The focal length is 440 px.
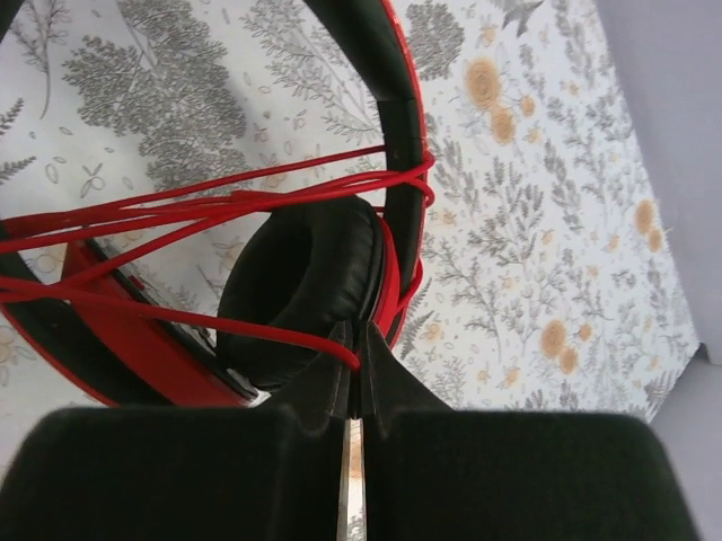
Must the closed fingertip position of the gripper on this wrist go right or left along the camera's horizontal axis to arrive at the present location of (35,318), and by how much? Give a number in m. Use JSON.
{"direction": "left", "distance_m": 0.101}

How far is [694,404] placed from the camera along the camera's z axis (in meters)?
0.626

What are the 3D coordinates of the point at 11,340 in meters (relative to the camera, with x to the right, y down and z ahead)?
(-0.184, 0.034, 0.230)

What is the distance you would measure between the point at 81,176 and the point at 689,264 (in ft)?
2.217

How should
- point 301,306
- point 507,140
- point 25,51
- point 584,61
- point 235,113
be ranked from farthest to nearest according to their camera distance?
point 584,61 → point 507,140 → point 235,113 → point 25,51 → point 301,306

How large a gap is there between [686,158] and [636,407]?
31.0cm

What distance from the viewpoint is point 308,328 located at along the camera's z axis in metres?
0.146

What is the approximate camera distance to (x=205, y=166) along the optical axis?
0.269m

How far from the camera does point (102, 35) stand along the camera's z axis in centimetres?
23.5

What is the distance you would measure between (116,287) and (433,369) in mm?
285

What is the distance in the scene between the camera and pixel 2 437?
23.3 centimetres

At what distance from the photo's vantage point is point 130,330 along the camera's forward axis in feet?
0.468

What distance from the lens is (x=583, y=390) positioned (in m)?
0.499

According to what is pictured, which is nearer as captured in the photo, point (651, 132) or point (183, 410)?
point (183, 410)

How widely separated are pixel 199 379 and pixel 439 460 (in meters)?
0.136

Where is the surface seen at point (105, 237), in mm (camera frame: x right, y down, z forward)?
(-142, -21, 245)

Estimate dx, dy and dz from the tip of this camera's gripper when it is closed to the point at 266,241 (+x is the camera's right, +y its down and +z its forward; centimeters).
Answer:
(-3.8, -3.3, 3.7)

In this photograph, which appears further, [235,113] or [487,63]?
[487,63]

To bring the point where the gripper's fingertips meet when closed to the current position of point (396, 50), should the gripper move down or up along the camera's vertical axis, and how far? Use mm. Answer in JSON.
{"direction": "up", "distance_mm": 97}

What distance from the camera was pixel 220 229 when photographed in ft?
0.910

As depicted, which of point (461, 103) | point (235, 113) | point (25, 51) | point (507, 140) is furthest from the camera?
point (507, 140)

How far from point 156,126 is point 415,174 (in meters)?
0.170

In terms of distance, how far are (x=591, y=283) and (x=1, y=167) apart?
0.511 metres

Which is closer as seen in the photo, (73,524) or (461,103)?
(73,524)

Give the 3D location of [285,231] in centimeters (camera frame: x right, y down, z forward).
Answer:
(-3.1, -1.8, 18.3)

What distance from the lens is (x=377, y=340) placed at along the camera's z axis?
12.0 centimetres

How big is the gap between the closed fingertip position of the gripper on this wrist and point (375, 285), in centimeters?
1.7
